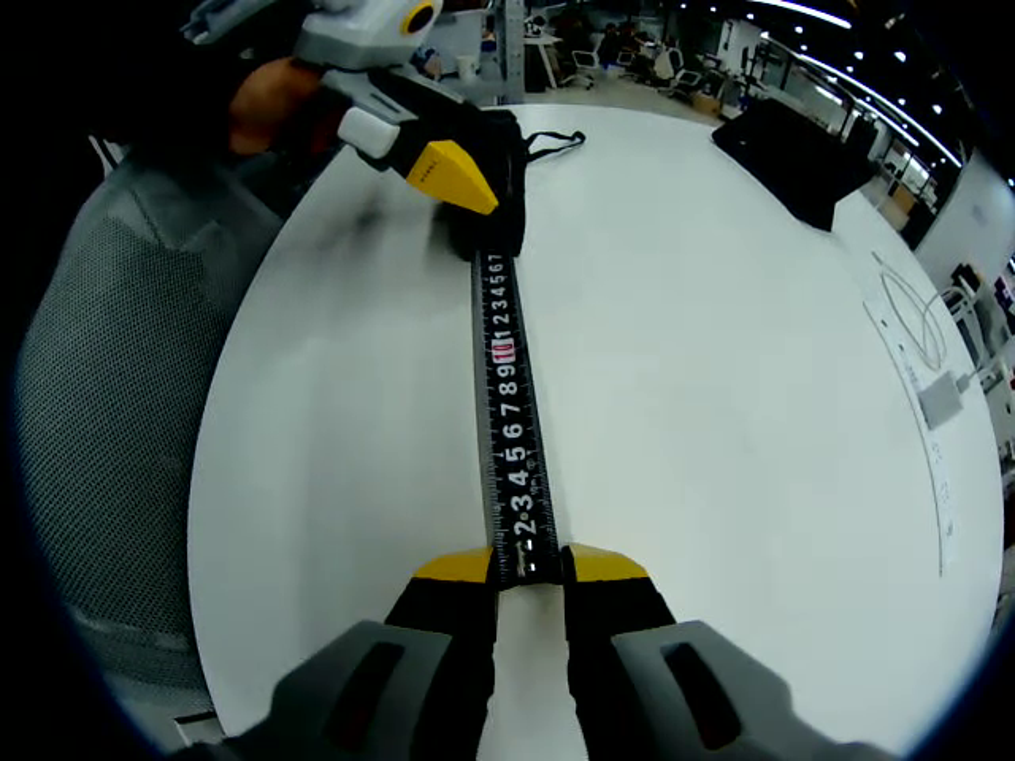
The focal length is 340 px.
Question: Estimate the distance from the camera to the black tape measure seen at (x=516, y=484). (in cm) A rough figure will do. Tell me briefly.
Answer: Its depth is about 12 centimetres.

Question: Would a 3.9 centimetres slot accommodate the black tape measure seen at (x=516, y=484) widthwise?
Answer: yes

